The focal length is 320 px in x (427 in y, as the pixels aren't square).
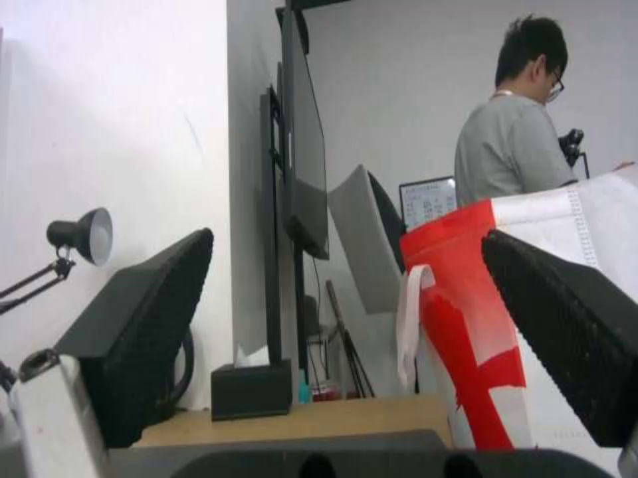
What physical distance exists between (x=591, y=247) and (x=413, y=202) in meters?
2.039

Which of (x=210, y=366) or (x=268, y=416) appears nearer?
(x=268, y=416)

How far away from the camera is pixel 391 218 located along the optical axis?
2.025m

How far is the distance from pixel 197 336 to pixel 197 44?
0.757 metres

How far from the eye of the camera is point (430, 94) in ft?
11.449

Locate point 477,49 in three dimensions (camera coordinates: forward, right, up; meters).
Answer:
(3.468, 1.684, 1.535)

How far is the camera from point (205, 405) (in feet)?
3.150

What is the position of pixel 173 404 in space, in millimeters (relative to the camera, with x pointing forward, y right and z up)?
(899, -420, -355)

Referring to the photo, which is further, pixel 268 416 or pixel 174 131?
pixel 174 131

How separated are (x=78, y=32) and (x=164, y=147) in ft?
1.735

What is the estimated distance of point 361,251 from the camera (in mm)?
2101

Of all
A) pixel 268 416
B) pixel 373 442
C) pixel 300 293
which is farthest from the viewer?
pixel 300 293

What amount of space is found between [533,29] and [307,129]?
0.880 m

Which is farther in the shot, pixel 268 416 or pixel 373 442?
pixel 268 416

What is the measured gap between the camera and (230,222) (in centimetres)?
103.3

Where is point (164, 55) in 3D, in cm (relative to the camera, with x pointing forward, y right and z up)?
(113.7, -56.5, 48.9)

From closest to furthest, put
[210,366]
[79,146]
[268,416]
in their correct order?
1. [268,416]
2. [210,366]
3. [79,146]

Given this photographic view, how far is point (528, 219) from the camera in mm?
338

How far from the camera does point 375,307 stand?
221.0cm

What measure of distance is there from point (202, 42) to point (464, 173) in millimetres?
1027

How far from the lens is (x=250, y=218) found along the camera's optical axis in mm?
1191

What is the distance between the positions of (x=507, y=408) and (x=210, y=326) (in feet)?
2.818

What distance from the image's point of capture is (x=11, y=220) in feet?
3.770
